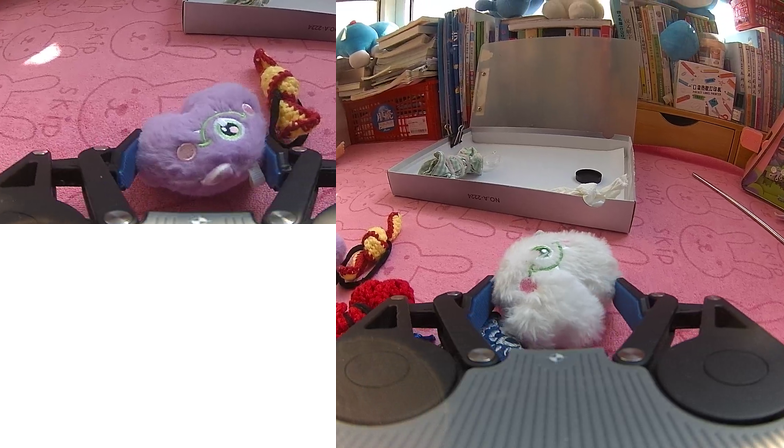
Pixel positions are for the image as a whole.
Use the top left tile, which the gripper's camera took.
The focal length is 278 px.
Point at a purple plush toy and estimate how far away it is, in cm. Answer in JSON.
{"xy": [203, 147], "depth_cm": 12.0}
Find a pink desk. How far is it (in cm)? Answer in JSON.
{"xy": [60, 68], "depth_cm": 23.3}
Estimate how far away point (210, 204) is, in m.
0.138
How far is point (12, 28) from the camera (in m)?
0.301
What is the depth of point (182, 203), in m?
0.137
